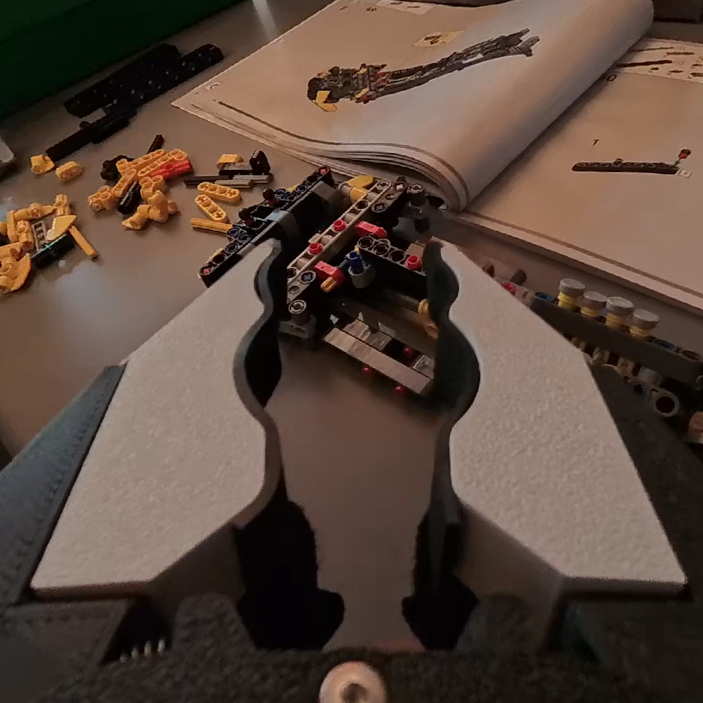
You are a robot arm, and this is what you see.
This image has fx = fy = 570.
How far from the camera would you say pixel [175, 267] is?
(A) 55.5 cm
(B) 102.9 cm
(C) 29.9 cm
(C) 29.9 cm
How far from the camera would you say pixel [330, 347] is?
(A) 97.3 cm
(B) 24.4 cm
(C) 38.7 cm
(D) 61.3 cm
(B) 24.4 cm
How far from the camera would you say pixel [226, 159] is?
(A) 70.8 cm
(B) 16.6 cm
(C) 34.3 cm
(C) 34.3 cm
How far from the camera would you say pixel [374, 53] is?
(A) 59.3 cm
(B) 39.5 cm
(B) 39.5 cm
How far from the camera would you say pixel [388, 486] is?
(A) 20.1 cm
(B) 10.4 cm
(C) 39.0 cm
(A) 20.1 cm
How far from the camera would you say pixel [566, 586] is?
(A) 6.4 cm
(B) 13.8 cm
(A) 6.4 cm
